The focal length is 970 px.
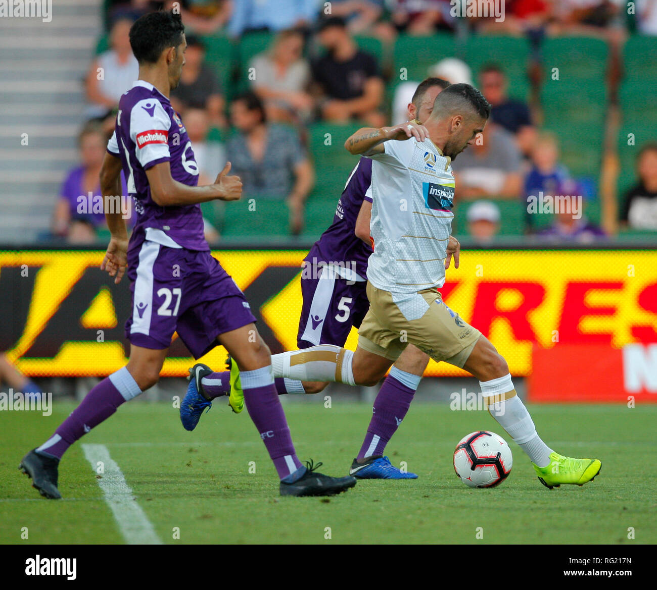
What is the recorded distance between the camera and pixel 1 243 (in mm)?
9406

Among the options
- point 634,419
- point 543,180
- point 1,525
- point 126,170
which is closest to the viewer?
point 1,525

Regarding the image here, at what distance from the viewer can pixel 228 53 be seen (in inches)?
523

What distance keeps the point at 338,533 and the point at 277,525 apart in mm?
279

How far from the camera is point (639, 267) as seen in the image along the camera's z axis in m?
9.66

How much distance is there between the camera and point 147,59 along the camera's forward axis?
471 centimetres

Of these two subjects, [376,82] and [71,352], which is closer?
[71,352]

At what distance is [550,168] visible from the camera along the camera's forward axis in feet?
38.0

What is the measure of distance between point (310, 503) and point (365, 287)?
1.86 m

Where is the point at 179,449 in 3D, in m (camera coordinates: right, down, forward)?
(-1.04, 1.08, 6.75)

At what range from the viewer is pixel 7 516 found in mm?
4230

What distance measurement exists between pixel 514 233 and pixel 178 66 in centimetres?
683

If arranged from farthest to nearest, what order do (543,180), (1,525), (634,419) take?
(543,180) > (634,419) > (1,525)

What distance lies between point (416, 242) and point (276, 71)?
327 inches

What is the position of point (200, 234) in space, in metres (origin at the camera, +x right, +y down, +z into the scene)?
(-0.63, -0.30, 4.82)

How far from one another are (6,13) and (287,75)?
4.62 metres

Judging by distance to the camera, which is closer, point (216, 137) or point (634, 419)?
point (634, 419)

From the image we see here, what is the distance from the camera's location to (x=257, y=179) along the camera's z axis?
11.5m

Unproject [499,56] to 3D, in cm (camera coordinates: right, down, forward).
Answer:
(235, -330, 1340)

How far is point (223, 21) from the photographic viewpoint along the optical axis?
1388cm

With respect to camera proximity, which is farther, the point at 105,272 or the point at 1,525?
the point at 105,272

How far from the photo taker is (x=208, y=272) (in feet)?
15.5

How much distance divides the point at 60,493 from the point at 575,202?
25.9 ft
